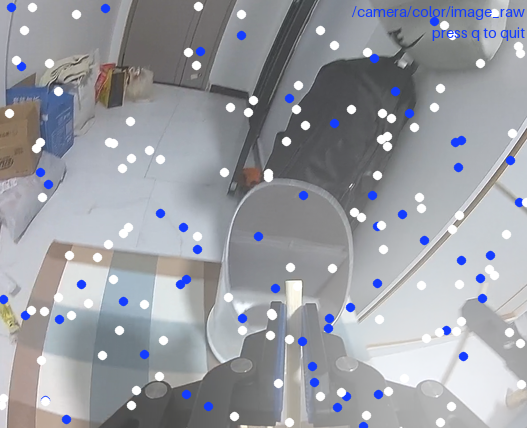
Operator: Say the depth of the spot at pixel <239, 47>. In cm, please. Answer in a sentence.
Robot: That's 199.9cm.
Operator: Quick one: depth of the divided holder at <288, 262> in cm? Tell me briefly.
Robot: Roughly 23.3cm from the viewpoint.
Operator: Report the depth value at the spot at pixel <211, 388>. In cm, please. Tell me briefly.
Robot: Looks like 6.0cm.
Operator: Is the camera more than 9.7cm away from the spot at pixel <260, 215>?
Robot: Yes
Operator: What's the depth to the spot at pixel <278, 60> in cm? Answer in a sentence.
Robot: I'd estimate 81.5cm.
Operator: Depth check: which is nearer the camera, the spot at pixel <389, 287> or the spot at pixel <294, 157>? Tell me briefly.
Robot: The spot at pixel <389, 287>, by the look of it.
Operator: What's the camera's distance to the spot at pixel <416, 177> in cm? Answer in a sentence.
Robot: It's roughly 40.4cm from the lens.
